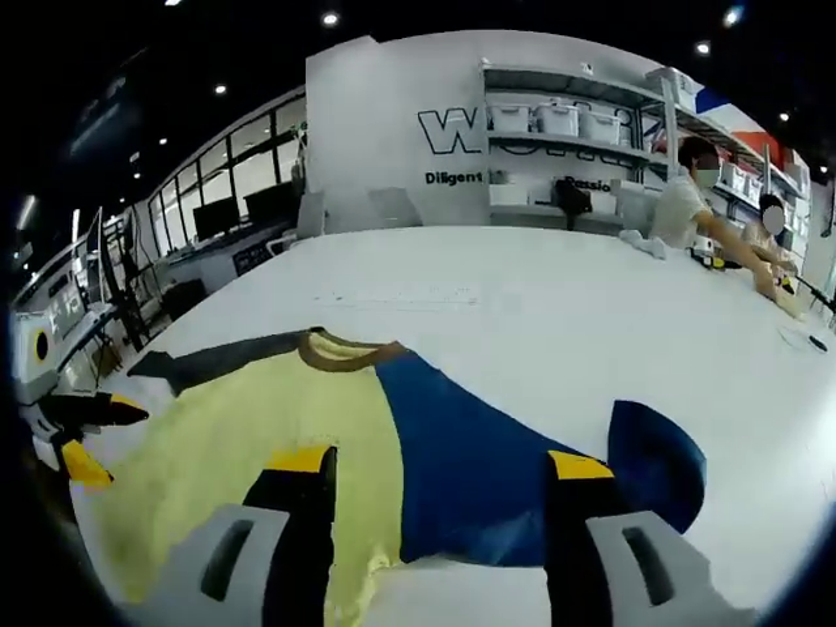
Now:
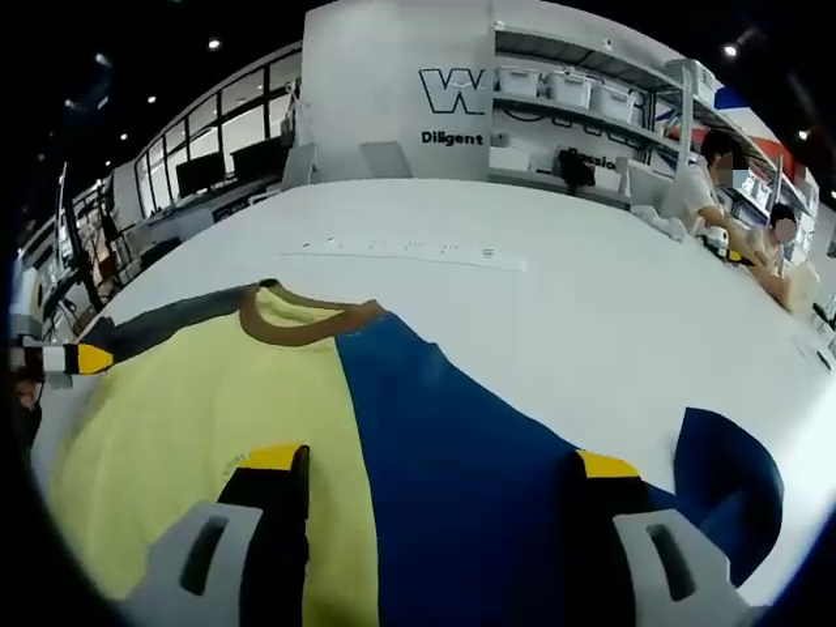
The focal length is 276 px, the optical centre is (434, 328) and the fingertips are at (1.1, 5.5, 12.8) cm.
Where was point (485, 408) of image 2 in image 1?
[482, 416]
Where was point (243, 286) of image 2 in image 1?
[294, 332]
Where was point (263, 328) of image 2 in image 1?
[319, 361]
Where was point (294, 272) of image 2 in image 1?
[333, 320]
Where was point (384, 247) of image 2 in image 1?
[405, 295]
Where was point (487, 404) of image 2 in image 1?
[484, 413]
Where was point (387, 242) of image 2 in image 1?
[406, 291]
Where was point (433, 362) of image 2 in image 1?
[441, 379]
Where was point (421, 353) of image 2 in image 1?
[433, 374]
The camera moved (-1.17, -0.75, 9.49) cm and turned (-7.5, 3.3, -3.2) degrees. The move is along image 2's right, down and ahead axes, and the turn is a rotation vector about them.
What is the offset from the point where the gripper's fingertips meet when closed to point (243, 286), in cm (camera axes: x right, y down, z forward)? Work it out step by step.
Match in image 1: (294, 332)
Lens distortion: too large to triangulate
Depth ≈ 24.2 cm
Right of the camera ≈ -20.4 cm
Down from the camera ≈ -4.4 cm
Offset = (right, down, depth) - fingertips = (-20.4, -4.4, 24.2) - (1.1, 5.5, 12.8) = (-21.5, -9.9, 11.4) cm
Between the fingers? no
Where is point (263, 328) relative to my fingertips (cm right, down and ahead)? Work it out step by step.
Match in image 1: (319, 361)
Lens distortion: too large to triangulate
Depth ≈ 18.1 cm
Right of the camera ≈ -13.0 cm
Down from the camera ≈ 0.0 cm
Offset = (right, down, depth) - fingertips = (-13.0, 0.0, 18.1) - (1.1, 5.5, 12.8) = (-14.1, -5.5, 5.3) cm
Between the fingers? no
